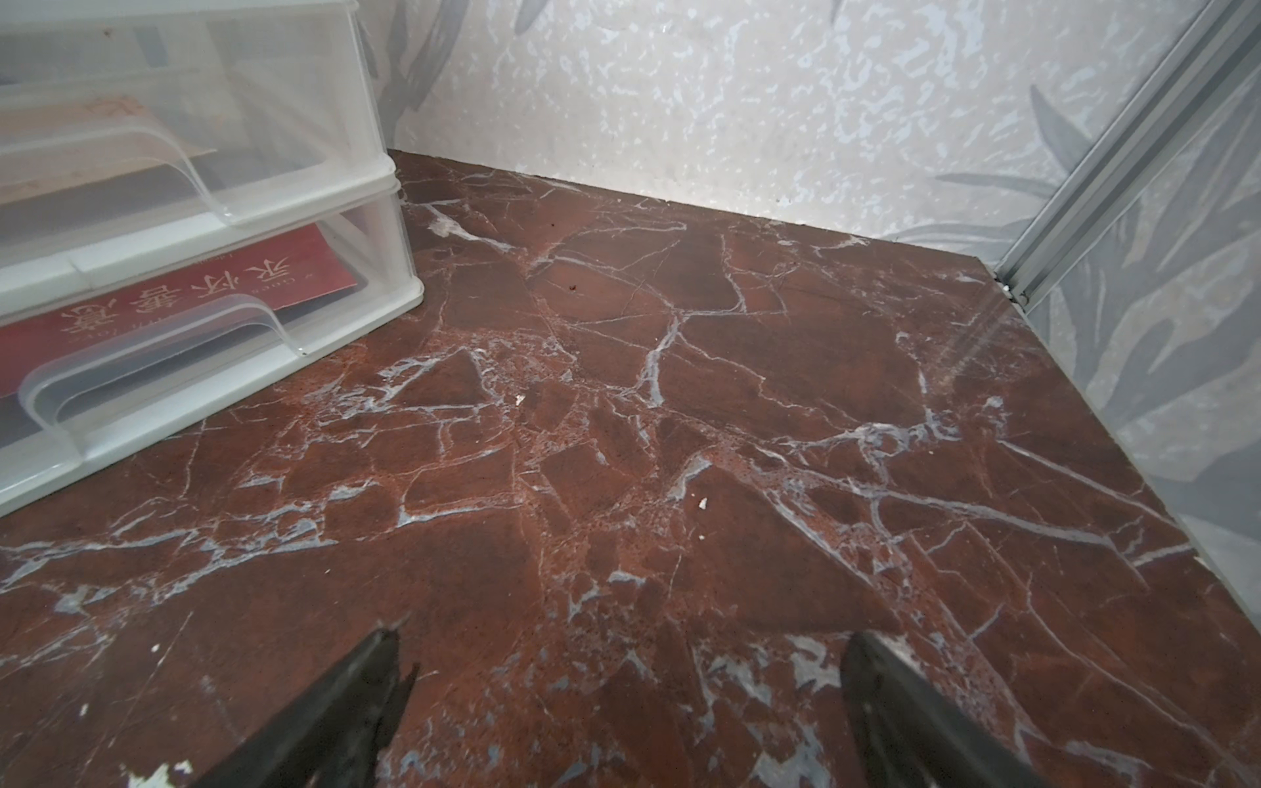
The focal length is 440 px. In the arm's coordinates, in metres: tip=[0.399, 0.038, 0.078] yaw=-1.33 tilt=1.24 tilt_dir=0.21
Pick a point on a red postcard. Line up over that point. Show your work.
Red postcard: pixel (201, 293)
Where the gripper would land: (595, 723)
Gap right in the picture ≈ -0.175 m
Gap up in the picture ≈ 0.129 m
Picture right, in the arm's axes = (cos(yaw), sin(yaw)) = (cos(-1.33), sin(-1.33)) = (0.238, -0.971)
Picture up, in the arm's axes = (-sin(yaw), cos(yaw)) = (0.971, 0.238)
Move = gap right × picture right + gap up × picture up = -0.175 × (0.238, -0.971) + 0.129 × (0.971, 0.238) = (0.084, 0.201) m
Target = tip + move = (0.399, 0.038) + (0.084, 0.201) = (0.483, 0.239) m
Distance to move = √(0.084² + 0.201²) = 0.218 m
Lined up already (within 0.02 m)? 0.218 ≥ 0.02, so no
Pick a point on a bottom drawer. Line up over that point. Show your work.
Bottom drawer: pixel (382, 274)
Where the gripper would land: (595, 723)
Gap right in the picture ≈ -0.129 m
Gap up in the picture ≈ 0.187 m
Picture right, in the arm's axes = (cos(yaw), sin(yaw)) = (cos(-1.33), sin(-1.33)) = (0.238, -0.971)
Picture up, in the arm's axes = (-sin(yaw), cos(yaw)) = (0.971, 0.238)
Move = gap right × picture right + gap up × picture up = -0.129 × (0.238, -0.971) + 0.187 × (0.971, 0.238) = (0.151, 0.170) m
Target = tip + move = (0.399, 0.038) + (0.151, 0.170) = (0.550, 0.208) m
Distance to move = √(0.151² + 0.170²) = 0.227 m
Lined up already (within 0.02 m)? 0.227 ≥ 0.02, so no
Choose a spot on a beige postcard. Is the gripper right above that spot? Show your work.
Beige postcard: pixel (103, 136)
Where the gripper would land: (595, 723)
Gap right in the picture ≈ -0.174 m
Gap up in the picture ≈ 0.126 m
Picture right, in the arm's axes = (cos(yaw), sin(yaw)) = (cos(-1.33), sin(-1.33)) = (0.238, -0.971)
Picture up, in the arm's axes = (-sin(yaw), cos(yaw)) = (0.971, 0.238)
Move = gap right × picture right + gap up × picture up = -0.174 × (0.238, -0.971) + 0.126 × (0.971, 0.238) = (0.081, 0.199) m
Target = tip + move = (0.399, 0.038) + (0.081, 0.199) = (0.480, 0.237) m
Distance to move = √(0.081² + 0.199²) = 0.215 m
Lined up (within 0.02 m)? 0.215 ≥ 0.02, so no
